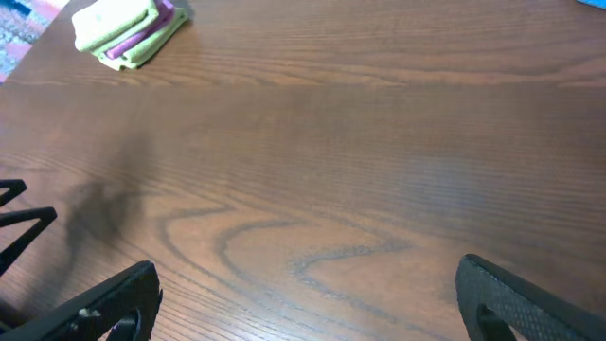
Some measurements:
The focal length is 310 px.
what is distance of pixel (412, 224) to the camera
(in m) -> About 0.281 m.
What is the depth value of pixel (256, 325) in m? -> About 0.290 m.
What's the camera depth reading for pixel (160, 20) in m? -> About 0.544 m.
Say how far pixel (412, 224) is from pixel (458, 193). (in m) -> About 0.050 m.
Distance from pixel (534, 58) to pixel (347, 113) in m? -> About 0.196 m.
